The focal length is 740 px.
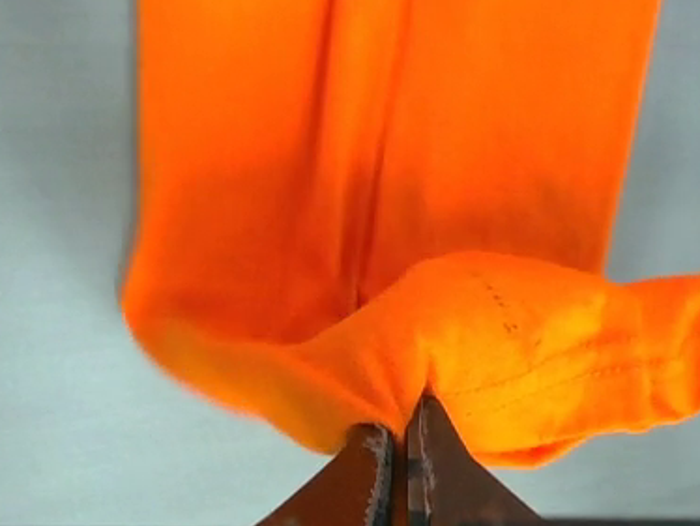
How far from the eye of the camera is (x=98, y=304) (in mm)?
253

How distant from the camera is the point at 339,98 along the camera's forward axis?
0.841 ft

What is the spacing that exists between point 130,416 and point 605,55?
23.0 centimetres

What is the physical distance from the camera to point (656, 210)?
13.03 inches

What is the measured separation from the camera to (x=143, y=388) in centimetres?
26.7

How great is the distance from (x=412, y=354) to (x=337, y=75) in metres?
0.129

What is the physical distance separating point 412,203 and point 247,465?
4.79 inches

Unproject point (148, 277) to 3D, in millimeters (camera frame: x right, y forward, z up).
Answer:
(-66, 250, -5)

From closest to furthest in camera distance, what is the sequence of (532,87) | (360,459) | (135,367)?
(360,459) < (135,367) < (532,87)

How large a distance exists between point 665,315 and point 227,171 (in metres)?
0.147

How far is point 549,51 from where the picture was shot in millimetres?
284

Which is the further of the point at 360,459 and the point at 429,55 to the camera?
the point at 429,55

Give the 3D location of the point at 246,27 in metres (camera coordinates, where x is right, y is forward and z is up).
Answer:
(-0.032, 0.242, 0.074)

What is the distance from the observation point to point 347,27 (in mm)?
251

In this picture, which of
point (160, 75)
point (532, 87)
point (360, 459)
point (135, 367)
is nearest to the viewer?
point (360, 459)

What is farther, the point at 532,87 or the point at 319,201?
the point at 532,87

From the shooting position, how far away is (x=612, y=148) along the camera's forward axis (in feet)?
1.013

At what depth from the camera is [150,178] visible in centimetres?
24.3

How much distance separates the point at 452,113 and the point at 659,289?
0.340ft

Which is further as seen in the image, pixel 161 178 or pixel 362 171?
pixel 362 171

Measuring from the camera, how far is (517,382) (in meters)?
0.183

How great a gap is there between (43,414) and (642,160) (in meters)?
0.261

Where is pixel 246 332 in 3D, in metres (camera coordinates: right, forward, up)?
(-0.036, 0.262, -0.025)
